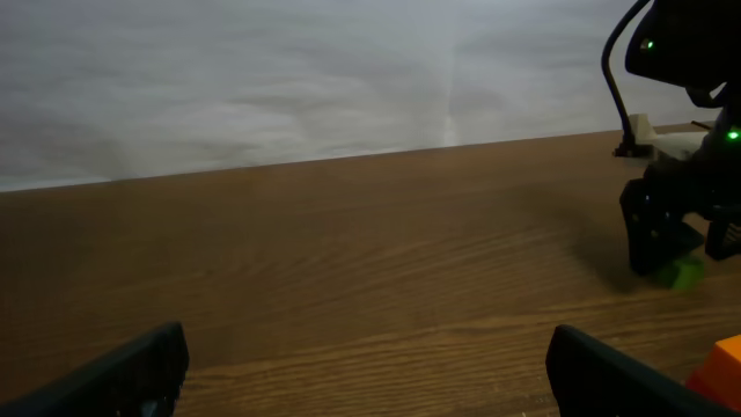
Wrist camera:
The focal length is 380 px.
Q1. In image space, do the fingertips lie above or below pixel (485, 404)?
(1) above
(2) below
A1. (1) above

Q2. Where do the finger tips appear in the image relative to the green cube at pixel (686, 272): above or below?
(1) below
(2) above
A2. (1) below

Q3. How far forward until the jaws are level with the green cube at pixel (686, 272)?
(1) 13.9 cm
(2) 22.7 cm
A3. (2) 22.7 cm

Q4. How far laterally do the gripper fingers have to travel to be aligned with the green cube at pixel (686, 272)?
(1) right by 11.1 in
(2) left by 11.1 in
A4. (1) right by 11.1 in

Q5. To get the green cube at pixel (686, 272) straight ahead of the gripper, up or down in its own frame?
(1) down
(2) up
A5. (1) down

